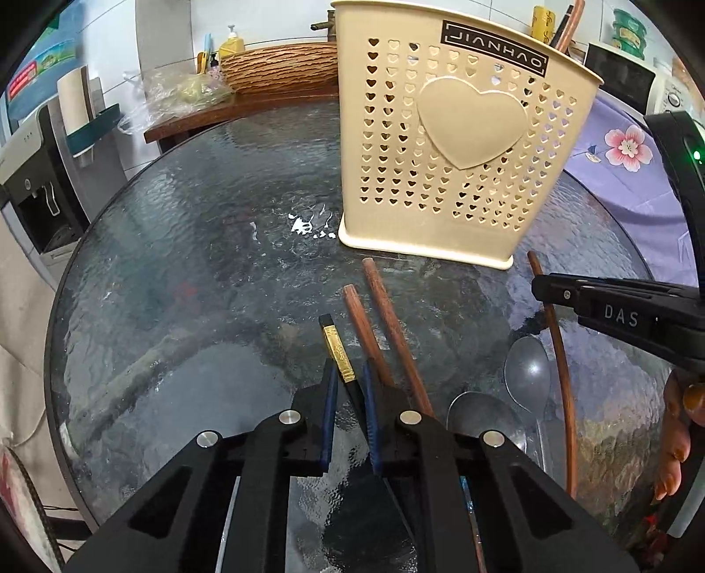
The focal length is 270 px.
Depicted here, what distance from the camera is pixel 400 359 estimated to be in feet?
0.445

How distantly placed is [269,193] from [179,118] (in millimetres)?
596

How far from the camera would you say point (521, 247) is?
7.90 inches

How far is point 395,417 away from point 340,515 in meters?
0.063

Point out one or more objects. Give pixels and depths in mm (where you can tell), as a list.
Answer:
- black chopstick [336, 353]
- beige utensil holder [458, 145]: 114 mm
- glass table [197, 264]

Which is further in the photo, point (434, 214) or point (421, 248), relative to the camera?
point (421, 248)

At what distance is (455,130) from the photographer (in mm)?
108

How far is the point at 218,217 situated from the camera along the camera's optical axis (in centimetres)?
21.0

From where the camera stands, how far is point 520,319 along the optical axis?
15.6 centimetres

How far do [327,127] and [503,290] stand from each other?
1.132 ft

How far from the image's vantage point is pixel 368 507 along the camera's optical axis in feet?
0.306

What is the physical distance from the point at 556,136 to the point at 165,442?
0.862ft

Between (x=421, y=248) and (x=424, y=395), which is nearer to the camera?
(x=424, y=395)

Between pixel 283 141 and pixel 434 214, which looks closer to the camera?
pixel 434 214

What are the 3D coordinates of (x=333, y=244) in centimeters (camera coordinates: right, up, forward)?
(-1.3, 3.7, 19.0)

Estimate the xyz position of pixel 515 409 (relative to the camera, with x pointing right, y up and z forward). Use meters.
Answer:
(0.090, -0.062, 0.120)

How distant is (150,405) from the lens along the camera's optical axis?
0.369 feet

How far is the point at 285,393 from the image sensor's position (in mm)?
126
